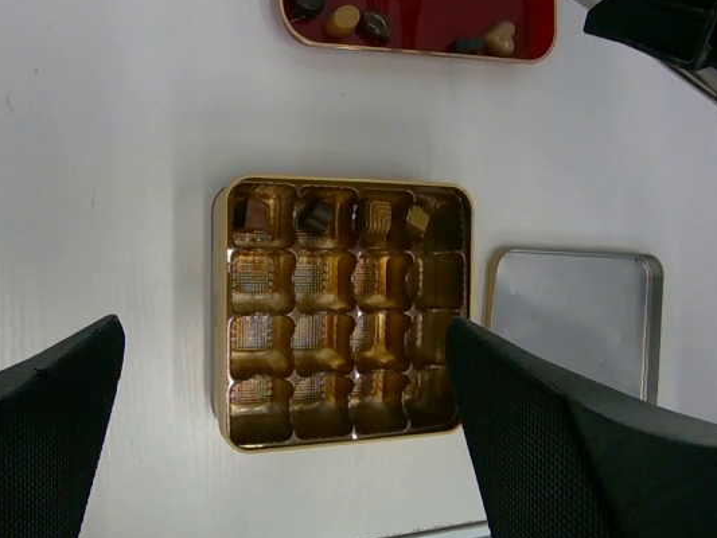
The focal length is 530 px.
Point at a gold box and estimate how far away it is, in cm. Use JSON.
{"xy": [219, 316], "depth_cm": 34.9}
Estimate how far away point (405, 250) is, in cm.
39.6
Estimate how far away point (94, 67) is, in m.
0.36
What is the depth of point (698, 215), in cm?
50.8
